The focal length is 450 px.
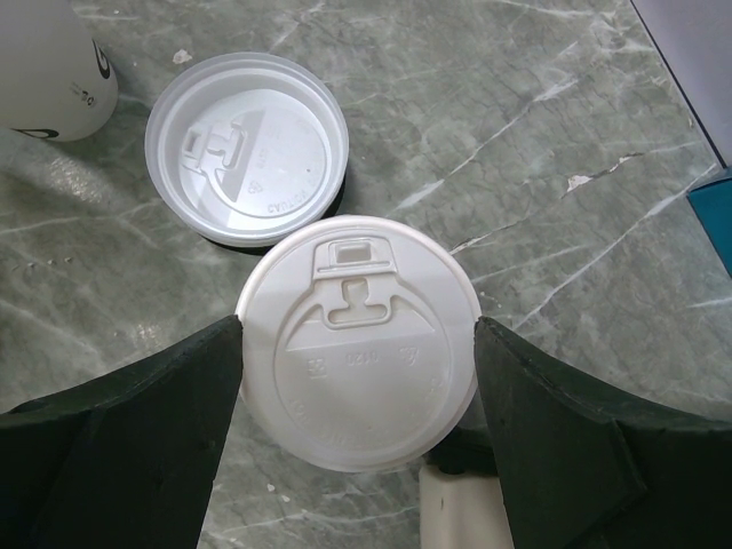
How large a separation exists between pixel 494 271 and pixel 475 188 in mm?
52

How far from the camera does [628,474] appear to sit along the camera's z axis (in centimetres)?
5.8

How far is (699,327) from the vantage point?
0.283m

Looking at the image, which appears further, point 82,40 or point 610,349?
point 610,349

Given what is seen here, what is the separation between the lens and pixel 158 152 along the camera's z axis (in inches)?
8.23

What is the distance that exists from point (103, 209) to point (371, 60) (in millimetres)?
182

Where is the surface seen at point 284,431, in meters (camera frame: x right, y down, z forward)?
(-0.030, 0.053, 0.148)

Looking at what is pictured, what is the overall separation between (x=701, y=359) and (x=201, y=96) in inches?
13.02

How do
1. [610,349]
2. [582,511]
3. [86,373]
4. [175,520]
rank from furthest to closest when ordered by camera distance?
1. [610,349]
2. [86,373]
3. [175,520]
4. [582,511]

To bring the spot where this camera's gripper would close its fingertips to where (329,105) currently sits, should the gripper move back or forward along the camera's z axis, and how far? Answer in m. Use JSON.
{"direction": "forward", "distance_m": 0.069}

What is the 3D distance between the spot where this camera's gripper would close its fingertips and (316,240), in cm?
3.2

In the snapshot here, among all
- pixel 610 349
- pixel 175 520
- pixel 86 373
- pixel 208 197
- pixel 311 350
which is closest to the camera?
pixel 175 520

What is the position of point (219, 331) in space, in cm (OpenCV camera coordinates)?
(-4.4, 1.7, 12.8)

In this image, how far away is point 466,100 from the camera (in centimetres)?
27.8

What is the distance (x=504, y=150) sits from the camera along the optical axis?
27.8cm

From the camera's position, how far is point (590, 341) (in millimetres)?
277

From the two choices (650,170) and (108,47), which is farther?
(650,170)

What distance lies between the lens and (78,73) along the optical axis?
216mm

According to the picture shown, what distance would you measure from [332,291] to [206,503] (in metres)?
0.070

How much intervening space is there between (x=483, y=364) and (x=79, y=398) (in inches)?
4.06

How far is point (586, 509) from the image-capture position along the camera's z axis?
0.232 feet

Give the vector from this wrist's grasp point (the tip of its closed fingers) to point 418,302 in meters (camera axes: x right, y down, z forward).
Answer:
(0.020, -0.008, 0.001)

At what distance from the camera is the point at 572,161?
0.281 metres

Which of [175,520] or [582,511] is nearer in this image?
[582,511]

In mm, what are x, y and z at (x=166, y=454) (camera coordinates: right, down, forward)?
(-44, 39, 94)

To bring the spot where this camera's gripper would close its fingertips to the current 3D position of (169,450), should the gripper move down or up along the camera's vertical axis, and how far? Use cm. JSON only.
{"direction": "down", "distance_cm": 2.0}

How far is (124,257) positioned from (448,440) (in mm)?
209
